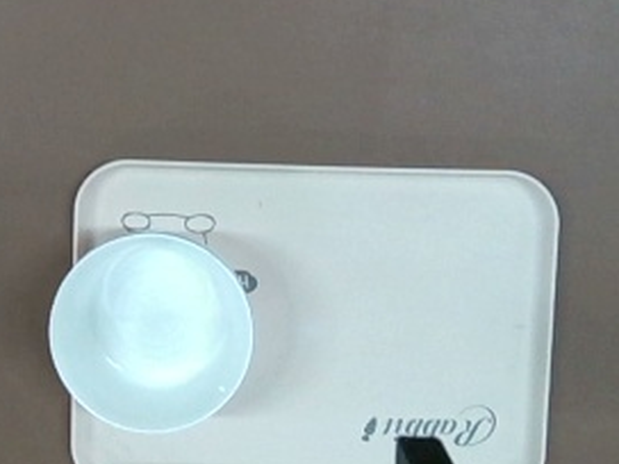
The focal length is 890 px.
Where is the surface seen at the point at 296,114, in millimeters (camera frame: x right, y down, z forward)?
(-8, -75, 559)

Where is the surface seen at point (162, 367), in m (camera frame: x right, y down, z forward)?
(-0.093, 0.084, 0.561)

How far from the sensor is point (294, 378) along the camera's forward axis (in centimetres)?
58.9

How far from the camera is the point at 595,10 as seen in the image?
56.8cm

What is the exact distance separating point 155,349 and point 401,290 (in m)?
0.16

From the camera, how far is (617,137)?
0.58m

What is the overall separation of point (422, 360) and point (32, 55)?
1.041ft

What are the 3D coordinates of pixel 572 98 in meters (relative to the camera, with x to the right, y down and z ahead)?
(0.165, -0.086, 0.577)

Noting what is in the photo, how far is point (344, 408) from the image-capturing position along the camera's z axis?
1.957 ft

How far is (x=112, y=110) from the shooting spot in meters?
0.55

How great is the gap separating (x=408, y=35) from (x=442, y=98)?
4.6cm

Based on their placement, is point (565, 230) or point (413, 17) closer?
point (413, 17)

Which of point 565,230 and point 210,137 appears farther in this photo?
point 565,230

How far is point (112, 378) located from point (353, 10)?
0.902 feet

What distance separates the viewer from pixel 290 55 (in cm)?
55.2

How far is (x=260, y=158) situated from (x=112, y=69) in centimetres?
11.0

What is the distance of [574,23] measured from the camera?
22.38 inches

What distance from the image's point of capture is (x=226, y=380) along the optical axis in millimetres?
536

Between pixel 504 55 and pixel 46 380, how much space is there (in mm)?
361

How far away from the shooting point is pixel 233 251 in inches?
22.44
